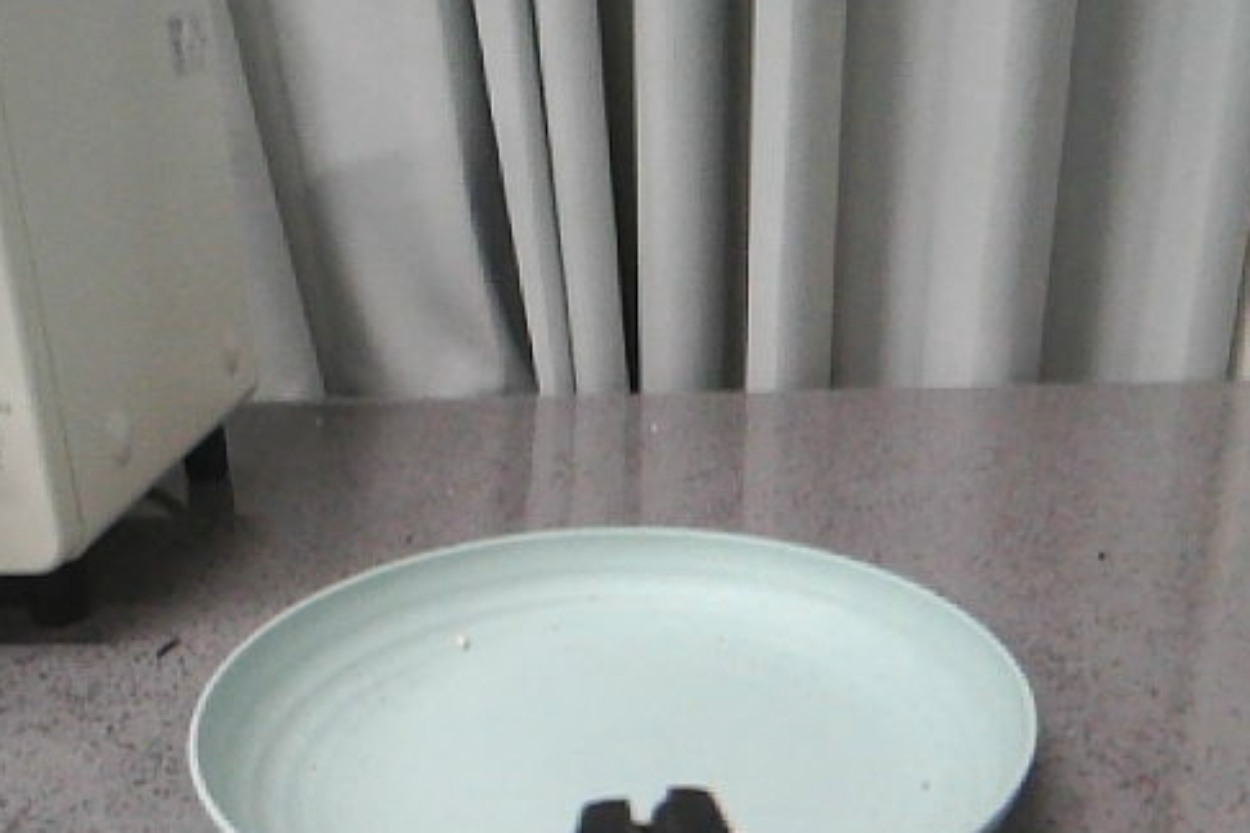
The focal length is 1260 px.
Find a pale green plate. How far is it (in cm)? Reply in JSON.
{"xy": [592, 703], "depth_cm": 34.9}
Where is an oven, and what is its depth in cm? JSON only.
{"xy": [6, 268], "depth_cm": 34.8}
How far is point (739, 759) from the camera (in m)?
0.322
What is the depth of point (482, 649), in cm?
38.1
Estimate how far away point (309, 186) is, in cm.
67.0
